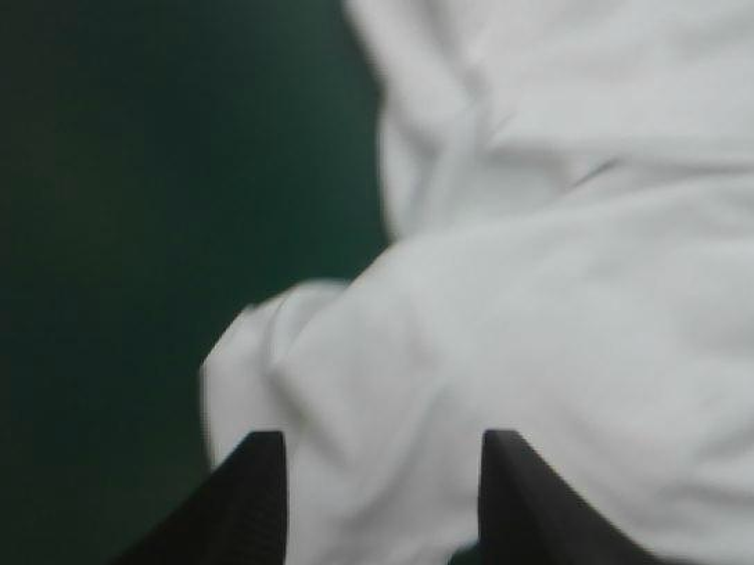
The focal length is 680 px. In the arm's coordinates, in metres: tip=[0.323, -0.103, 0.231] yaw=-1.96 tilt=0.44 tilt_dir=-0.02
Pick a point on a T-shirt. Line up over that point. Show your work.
T-shirt: at (541, 319)
Spot straight below the gripper: (452, 396)
Error right in the picture ≈ 0.036 m
Error up in the picture ≈ 0.029 m
Picture right, in the arm's axes = (cos(yaw), sin(yaw)) = (cos(-1.96), sin(-1.96)) = (-0.379, -0.925)
Picture up, in the arm's axes = (-sin(yaw), cos(yaw)) = (0.925, -0.379)
Move = error right × picture right + error up × picture up = 0.036 × (-0.379, -0.925) + 0.029 × (0.925, -0.379) = (0.013, -0.044) m
Goal = tip + move = (0.323, -0.103) + (0.013, -0.044) = (0.336, -0.147) m
Distance to move = √(0.013² + (-0.044)²) = 0.046 m
Lined up already (within 0.02 m)? 0.046 ≥ 0.02, so no
